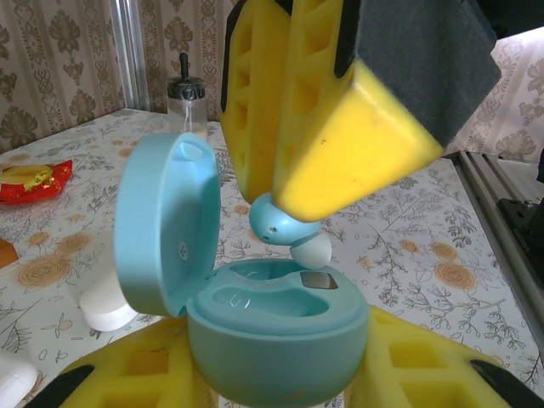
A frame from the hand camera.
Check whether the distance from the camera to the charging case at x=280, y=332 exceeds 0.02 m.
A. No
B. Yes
B
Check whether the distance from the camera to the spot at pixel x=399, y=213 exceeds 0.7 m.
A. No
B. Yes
A
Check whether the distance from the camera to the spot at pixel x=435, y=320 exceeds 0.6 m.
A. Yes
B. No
B
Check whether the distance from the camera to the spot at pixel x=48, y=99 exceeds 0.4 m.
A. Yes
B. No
A
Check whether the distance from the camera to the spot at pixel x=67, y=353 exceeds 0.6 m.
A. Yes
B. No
B
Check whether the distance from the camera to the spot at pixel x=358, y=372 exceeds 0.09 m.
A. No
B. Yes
A
